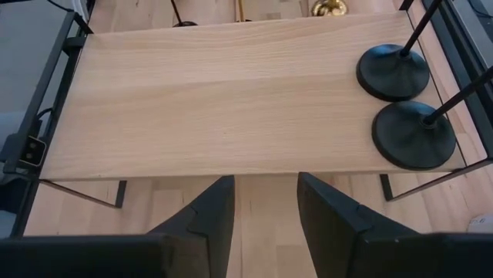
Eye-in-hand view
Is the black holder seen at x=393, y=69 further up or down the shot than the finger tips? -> In the shot, the black holder seen at x=393, y=69 appears further up.
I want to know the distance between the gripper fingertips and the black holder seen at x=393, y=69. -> 215 millimeters away.
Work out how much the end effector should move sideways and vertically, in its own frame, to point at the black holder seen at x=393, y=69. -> It's 138 millimeters to the right and 34 millimeters up in the gripper's frame.
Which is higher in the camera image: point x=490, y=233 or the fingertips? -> The fingertips are higher in the camera image.
